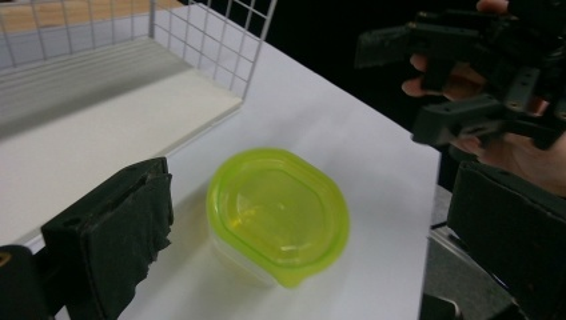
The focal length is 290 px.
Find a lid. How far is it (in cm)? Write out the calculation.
Location: (278, 210)
Opposite edges: (221, 167), (338, 256)
Size in pixels = √((338 − 221)² + (256 − 167)²) = 147 px
Physical size ≈ 10.0 cm
Distance from the camera = focal length × physical size ÷ size in pixels = 290 × 10.0 ÷ 147 = 19.7 cm
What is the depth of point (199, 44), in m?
0.429
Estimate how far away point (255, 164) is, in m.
0.225
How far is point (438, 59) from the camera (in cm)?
21.5
